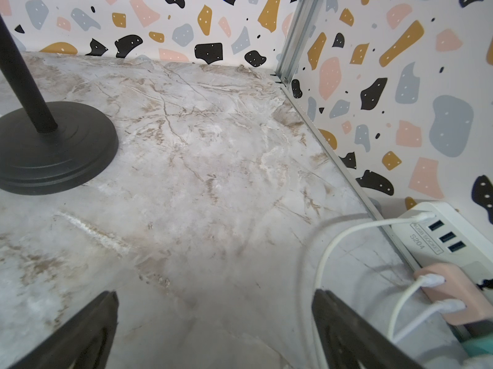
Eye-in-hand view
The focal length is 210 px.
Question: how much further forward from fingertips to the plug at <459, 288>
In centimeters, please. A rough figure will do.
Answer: 5

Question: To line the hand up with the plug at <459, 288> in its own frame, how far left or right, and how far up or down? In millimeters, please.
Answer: right: 192, down: 57

